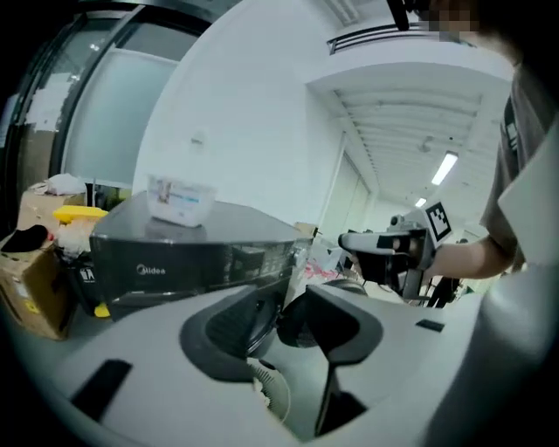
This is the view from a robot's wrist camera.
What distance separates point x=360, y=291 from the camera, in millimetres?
It's roughly 484 mm from the lens.

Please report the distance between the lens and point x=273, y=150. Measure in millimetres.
Somewhere near 1171 mm.

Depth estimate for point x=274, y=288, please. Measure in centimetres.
39.0 cm.

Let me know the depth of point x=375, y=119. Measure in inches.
Somewhere near 57.5 in.

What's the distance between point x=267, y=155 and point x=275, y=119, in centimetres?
Looks like 37.2 cm.

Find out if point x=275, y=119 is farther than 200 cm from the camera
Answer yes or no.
No

